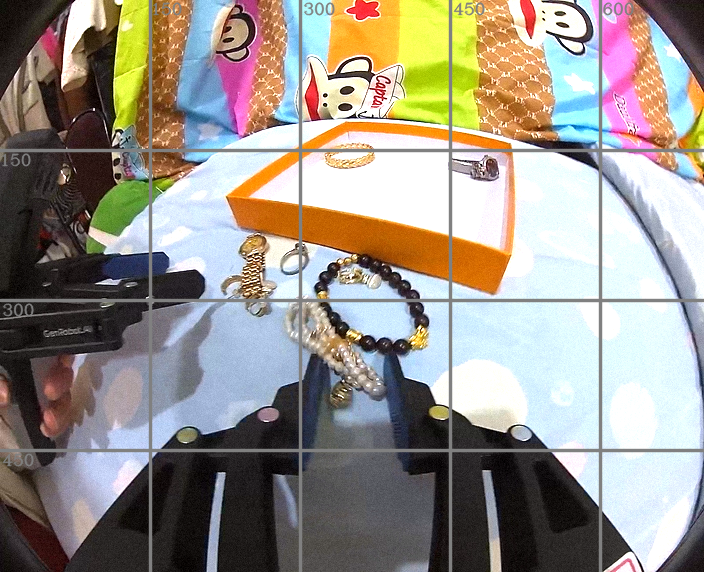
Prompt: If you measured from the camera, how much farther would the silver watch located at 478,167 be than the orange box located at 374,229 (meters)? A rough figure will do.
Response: 0.07

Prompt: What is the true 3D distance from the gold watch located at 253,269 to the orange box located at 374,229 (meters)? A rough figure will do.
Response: 0.09

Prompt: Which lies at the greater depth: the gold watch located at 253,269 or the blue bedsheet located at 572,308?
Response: gold watch

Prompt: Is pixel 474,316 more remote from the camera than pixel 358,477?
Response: Yep.

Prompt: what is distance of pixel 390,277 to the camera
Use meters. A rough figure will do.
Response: 0.16

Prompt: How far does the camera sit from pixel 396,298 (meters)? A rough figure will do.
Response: 0.15

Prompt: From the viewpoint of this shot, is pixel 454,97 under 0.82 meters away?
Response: Yep.

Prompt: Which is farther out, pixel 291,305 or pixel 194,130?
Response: pixel 194,130

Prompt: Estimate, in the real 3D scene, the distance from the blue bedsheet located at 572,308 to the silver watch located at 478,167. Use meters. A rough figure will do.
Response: 0.16

